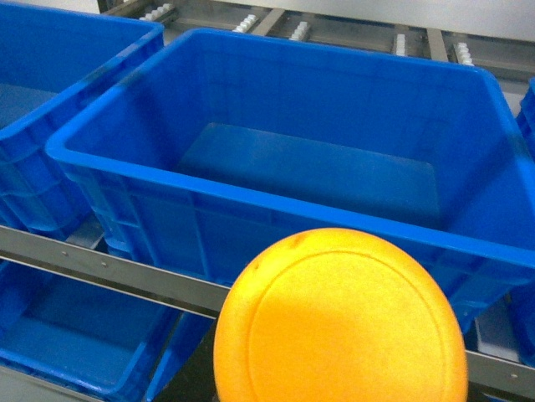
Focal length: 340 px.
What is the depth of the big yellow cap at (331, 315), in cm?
7.5
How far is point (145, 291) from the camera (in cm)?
42.3
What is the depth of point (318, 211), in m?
0.25
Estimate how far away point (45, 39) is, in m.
0.57
